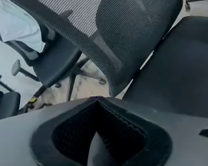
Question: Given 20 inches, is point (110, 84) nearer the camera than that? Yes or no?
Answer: yes

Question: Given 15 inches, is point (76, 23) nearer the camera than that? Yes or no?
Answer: yes

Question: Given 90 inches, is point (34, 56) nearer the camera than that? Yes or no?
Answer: yes

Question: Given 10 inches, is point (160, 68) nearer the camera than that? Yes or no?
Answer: no

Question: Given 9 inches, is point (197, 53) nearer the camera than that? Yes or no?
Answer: no

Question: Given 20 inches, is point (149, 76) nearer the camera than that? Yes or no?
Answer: yes

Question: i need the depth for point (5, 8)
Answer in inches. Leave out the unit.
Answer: 26.3

